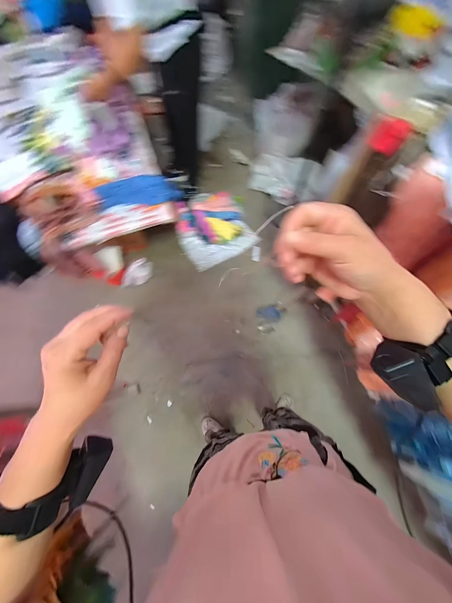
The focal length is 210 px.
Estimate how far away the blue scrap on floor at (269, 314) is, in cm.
139.5
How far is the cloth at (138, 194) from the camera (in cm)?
99.3
